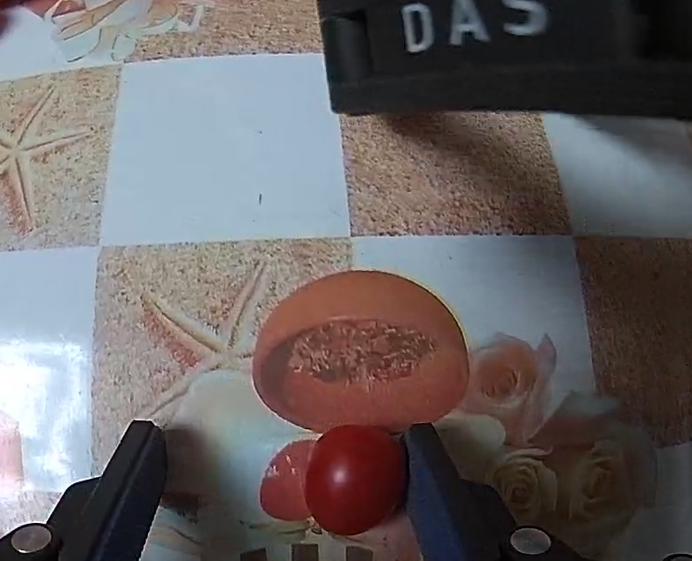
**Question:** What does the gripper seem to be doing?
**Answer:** Picking up or putting down a small round red object.

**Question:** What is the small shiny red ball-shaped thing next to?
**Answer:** It is next to the right jaw of the gripper.

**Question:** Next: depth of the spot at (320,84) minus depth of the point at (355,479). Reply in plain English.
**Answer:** The front-to-back separation from the point at (355,479) back to the spot at (320,84) is 5.1 cm.

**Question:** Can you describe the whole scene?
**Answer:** A gripper's two dark jaws reach in from the bottom over a checkered tablecloth printed with starfish, shells and roses. A shiny round red object, like a cherry tomato, sits by the right jaw. A dark object with white letters on it is at the top right.

